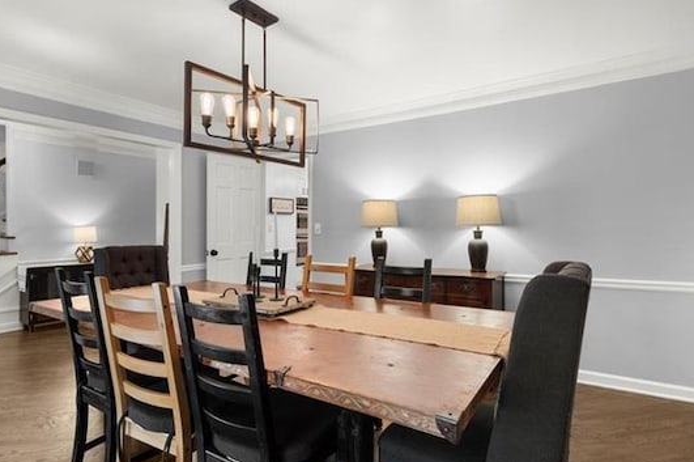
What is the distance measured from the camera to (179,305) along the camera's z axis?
1.32 meters

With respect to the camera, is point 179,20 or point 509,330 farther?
point 179,20

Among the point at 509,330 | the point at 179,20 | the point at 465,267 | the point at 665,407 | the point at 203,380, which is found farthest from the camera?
the point at 465,267

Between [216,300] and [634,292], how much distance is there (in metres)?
3.04

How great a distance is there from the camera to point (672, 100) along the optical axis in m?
3.06

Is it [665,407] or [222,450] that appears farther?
[665,407]

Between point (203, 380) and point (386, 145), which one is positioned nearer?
point (203, 380)

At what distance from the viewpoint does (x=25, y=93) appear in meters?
3.22

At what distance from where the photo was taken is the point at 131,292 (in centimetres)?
263

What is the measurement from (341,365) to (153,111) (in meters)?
3.80

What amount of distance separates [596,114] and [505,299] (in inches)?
64.4

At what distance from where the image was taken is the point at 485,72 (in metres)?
3.35

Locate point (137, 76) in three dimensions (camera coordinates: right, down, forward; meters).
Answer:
(-1.71, -1.25, 3.30)

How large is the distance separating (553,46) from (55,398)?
4256mm

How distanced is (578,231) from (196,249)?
3727 millimetres

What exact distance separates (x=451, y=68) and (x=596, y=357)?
253 centimetres

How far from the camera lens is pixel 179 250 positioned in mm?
4379

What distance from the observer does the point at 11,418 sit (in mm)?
2553

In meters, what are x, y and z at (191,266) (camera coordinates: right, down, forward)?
(-1.73, 0.39, 4.49)

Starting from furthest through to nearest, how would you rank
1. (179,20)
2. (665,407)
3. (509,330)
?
(665,407) → (179,20) → (509,330)

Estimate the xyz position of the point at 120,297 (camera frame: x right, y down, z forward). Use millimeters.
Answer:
(-825, 243, 1465)

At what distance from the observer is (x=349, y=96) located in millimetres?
3896

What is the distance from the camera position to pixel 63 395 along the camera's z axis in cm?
289
